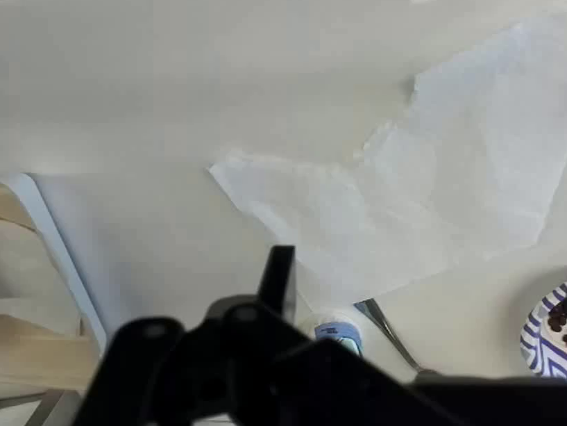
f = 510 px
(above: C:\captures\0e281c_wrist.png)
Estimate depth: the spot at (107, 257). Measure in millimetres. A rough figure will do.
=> Roughly 489 millimeters
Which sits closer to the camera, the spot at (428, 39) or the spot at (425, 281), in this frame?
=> The spot at (428, 39)
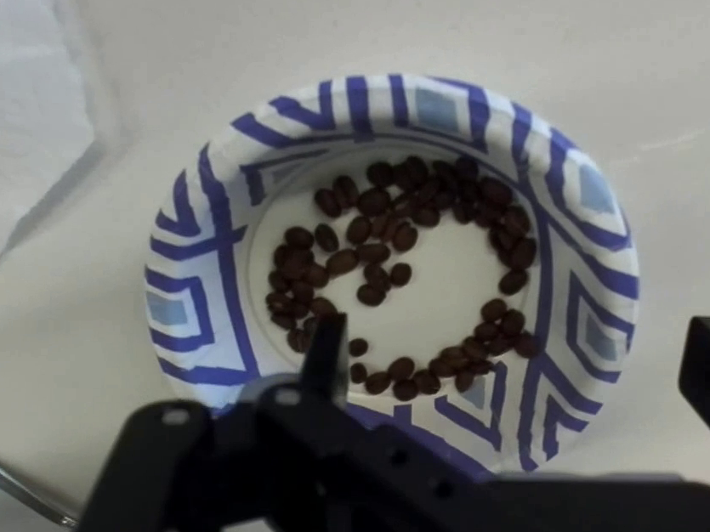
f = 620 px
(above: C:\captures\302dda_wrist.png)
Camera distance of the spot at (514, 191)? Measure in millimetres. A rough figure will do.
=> Roughly 187 millimeters
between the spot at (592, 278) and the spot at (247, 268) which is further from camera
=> The spot at (247, 268)
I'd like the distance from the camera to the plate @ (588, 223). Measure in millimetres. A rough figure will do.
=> Roughly 163 millimeters
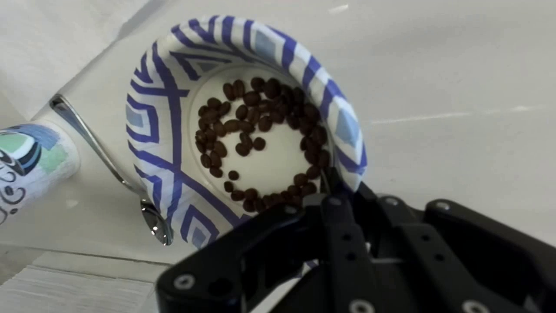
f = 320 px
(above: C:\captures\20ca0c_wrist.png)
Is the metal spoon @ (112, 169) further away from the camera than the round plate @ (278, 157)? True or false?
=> True
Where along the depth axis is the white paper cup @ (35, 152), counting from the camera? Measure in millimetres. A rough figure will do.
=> Roughly 265 millimeters
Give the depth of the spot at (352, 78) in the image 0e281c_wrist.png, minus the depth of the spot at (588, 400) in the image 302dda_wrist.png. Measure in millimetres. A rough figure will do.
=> 169 millimeters
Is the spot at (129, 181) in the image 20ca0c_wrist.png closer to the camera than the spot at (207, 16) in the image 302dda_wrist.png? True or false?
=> False
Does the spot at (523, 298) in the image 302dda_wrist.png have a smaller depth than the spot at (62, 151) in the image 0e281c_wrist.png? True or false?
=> True
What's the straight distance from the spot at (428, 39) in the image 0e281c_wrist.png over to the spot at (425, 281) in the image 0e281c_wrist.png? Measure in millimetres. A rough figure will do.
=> Roughly 208 millimeters
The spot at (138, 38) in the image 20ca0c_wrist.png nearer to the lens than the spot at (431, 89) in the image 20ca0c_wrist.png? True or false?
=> False
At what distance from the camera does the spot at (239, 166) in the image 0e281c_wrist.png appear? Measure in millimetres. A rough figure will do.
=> Roughly 410 millimeters
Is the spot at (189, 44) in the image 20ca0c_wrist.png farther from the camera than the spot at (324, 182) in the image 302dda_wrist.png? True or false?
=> False
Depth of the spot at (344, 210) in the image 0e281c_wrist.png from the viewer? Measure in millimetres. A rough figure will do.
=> Roughly 414 millimeters
